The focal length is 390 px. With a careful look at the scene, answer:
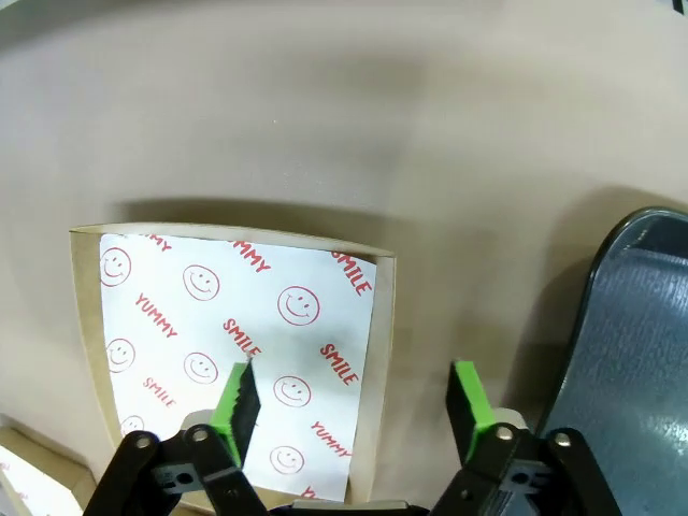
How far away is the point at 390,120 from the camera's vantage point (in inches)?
5.47

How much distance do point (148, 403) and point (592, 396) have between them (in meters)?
0.22

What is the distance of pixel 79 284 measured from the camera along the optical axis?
14.4 cm

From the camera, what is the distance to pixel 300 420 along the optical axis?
179 mm

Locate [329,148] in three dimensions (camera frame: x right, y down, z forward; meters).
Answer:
(-0.006, -0.045, 0.144)

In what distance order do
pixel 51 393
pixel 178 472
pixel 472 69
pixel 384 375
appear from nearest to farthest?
pixel 178 472
pixel 472 69
pixel 384 375
pixel 51 393

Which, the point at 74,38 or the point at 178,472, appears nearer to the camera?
the point at 178,472

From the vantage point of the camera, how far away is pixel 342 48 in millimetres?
133

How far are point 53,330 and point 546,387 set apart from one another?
27.4cm

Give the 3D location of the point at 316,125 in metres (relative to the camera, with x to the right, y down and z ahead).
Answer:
(-0.011, -0.054, 0.143)

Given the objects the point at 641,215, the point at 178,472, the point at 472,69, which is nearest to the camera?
the point at 178,472

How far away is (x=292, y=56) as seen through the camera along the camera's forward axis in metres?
0.14

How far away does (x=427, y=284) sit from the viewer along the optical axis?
15.4 cm

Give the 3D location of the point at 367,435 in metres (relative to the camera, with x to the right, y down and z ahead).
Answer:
(0.010, 0.081, 0.174)

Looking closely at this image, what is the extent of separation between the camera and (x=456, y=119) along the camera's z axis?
136 millimetres

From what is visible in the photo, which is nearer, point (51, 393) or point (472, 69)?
point (472, 69)

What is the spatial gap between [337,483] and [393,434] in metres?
0.05

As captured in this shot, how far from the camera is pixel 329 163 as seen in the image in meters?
0.15

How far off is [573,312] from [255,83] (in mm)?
164

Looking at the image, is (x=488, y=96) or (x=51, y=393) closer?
(x=488, y=96)

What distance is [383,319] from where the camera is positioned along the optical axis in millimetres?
154

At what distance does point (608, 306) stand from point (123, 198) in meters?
0.23

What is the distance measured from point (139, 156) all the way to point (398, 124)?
0.372 ft
